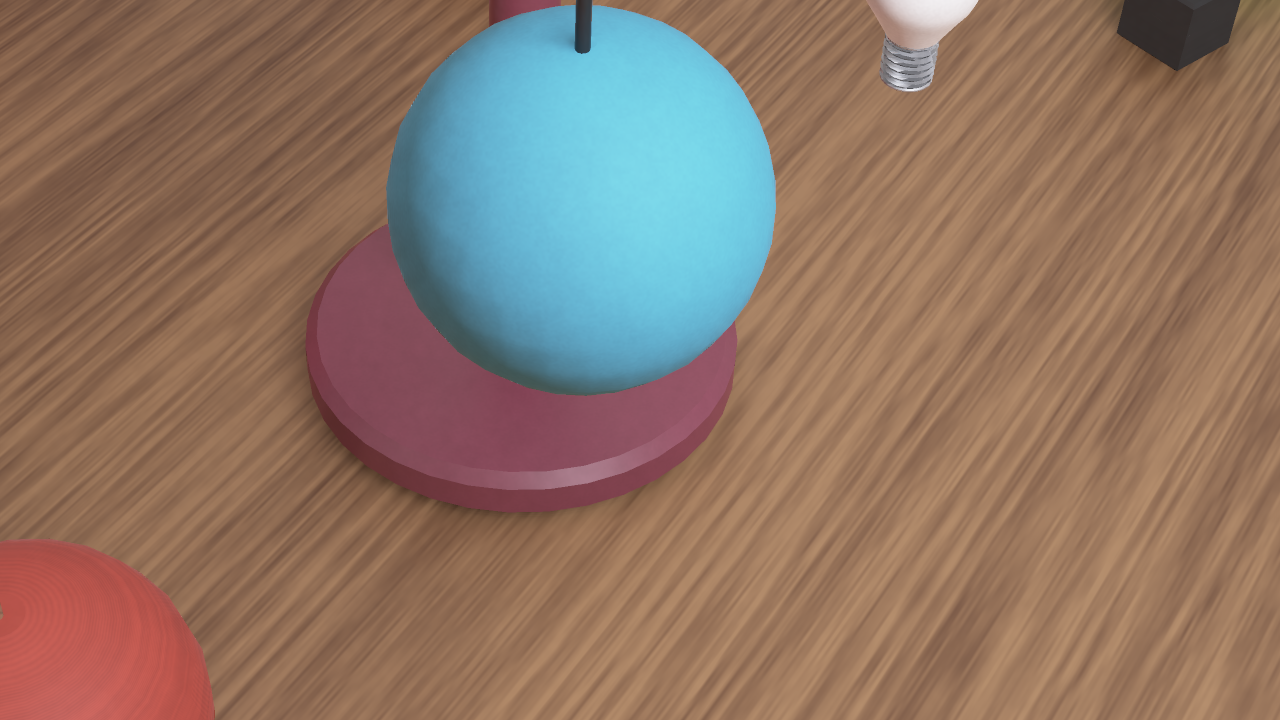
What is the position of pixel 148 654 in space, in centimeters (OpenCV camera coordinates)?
(-9.4, 5.6, 40.5)

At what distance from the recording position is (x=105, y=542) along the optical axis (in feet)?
1.638

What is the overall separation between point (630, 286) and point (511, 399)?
18.5cm

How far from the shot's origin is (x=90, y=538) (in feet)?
1.640

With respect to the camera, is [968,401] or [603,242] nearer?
[603,242]

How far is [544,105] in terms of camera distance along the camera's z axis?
1.100ft

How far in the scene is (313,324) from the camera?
536mm

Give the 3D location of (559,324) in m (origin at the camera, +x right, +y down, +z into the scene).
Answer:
(-0.013, -0.006, 0.341)

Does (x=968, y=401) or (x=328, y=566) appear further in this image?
(x=968, y=401)

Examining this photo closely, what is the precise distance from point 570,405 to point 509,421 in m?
0.016

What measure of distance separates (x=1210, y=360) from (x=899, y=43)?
15.9cm

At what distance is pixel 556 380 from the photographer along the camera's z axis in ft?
1.160

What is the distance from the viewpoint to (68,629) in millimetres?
398

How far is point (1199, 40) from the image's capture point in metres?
0.648

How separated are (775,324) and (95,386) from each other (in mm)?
176

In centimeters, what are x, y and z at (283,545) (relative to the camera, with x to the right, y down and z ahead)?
(-8.4, 4.4, 50.1)

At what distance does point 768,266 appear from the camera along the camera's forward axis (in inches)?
22.79

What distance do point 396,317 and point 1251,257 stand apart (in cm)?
23.8

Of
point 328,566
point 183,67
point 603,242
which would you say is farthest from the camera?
point 183,67

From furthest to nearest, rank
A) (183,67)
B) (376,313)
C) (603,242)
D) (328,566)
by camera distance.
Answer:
(183,67) → (376,313) → (328,566) → (603,242)

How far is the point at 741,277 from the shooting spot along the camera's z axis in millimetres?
352

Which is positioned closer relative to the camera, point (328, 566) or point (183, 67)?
point (328, 566)
